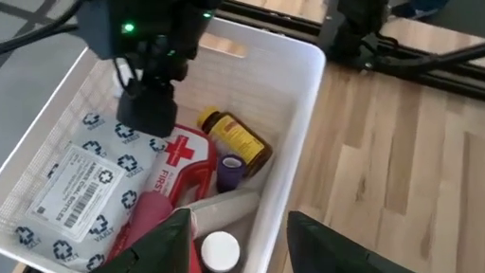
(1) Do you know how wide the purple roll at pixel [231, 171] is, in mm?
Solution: 39 millimetres
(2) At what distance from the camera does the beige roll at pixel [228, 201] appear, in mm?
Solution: 456 millimetres
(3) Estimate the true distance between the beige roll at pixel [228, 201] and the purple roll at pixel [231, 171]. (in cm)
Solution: 5 centimetres
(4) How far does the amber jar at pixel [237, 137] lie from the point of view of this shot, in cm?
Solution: 51 centimetres
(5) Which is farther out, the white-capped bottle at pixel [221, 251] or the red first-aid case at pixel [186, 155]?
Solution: the red first-aid case
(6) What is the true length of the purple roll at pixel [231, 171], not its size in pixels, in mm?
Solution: 59 millimetres
